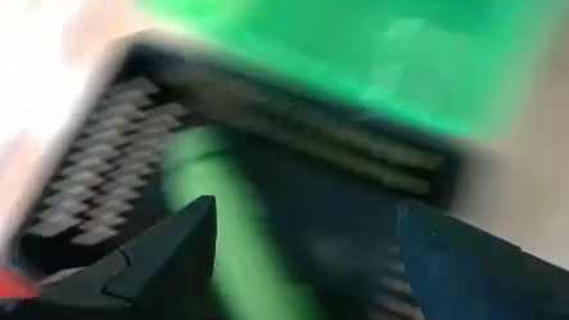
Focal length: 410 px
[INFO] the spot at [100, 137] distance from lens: 21.1 centimeters
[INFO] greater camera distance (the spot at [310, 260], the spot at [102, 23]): the spot at [102, 23]
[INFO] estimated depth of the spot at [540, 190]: 22.7 centimeters
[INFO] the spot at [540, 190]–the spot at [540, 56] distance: 8.4 centimeters
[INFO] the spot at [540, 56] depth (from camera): 25.0 centimeters
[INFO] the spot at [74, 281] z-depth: 6.3 centimeters
